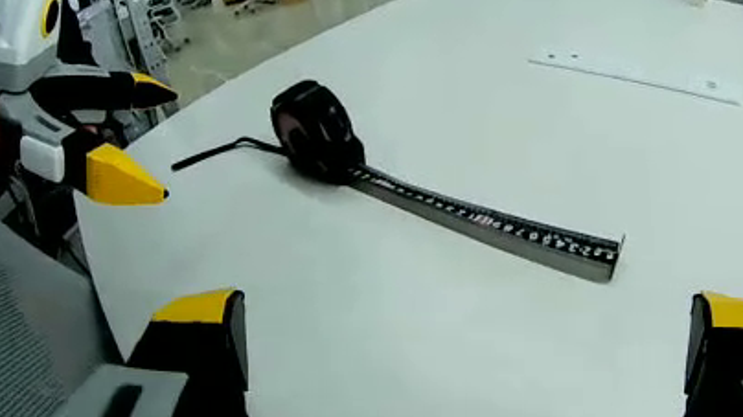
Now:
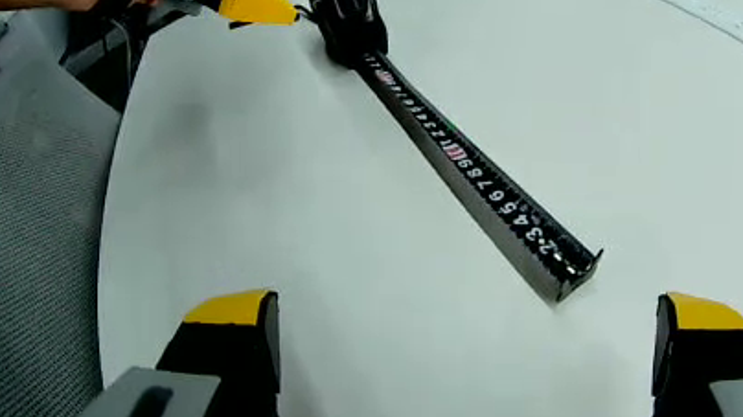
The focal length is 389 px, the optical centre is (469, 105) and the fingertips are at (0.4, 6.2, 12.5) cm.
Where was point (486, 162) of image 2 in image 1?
[511, 218]
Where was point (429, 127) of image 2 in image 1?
[450, 211]
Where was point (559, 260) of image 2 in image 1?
[599, 255]
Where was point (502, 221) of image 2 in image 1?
[549, 249]
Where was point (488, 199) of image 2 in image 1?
[530, 240]
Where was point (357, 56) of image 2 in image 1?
[345, 172]
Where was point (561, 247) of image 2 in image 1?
[595, 247]
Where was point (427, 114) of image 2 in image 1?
[440, 202]
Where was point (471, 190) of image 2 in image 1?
[514, 240]
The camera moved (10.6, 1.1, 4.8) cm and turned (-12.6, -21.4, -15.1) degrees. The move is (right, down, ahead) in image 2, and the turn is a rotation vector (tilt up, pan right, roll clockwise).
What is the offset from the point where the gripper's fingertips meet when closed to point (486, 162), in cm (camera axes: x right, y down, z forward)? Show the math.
In image 1: (511, 218)
Lens distortion: small
Without the rotation = (511, 218) rotated by (12.6, 21.4, 15.1) degrees = (642, 164)
Disparity in x = 642 - 486 = 156 px
Pixels from centre = 642 - 469 = 173 px
Depth = (focal length × move right - pixels from centre × move ahead) / disparity = (389 × 10.6 - 173 × 4.8) / 156 = (4123.4 - 830.4) / 156 = 3293 / 156 = 21.1 cm
Right of the camera = (x - centre x) × depth / focal length = (486 - 469) × 21.1 / 389 = 0.9 cm
Down from the camera = (y - centre y) × depth / focal length = (162 - 105) × 21.1 / 389 = 3.1 cm
Offset = (right, down, depth) - fingertips = (0.9, 3.1, 21.1) - (0.4, 6.2, 12.5) = (0.5, -3.1, 8.6) cm
Would the fingertips close on that exact spot? no
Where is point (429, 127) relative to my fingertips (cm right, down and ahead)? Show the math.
In image 1: (450, 211)
Lens distortion: small
Without the rotation = (450, 211) rotated by (12.6, 21.4, 15.1) degrees = (580, 136)
Disparity in x = 580 - 429 = 151 px
Pixels from centre = 580 - 469 = 111 px
Depth = (focal length × move right - pixels from centre × move ahead) / disparity = (389 × 10.6 - 111 × 4.8) / 151 = (4123.4 - 532.8) / 151 = 3590.6 / 151 = 23.8 cm
Right of the camera = (x - centre x) × depth / focal length = (429 - 469) × 23.8 / 389 = -2.4 cm
Down from the camera = (y - centre y) × depth / focal length = (127 - 105) × 23.8 / 389 = 1.3 cm
Offset = (right, down, depth) - fingertips = (-2.4, 1.3, 23.8) - (0.4, 6.2, 12.5) = (-2.8, -4.9, 11.3) cm
Would the fingertips close on that exact spot? no
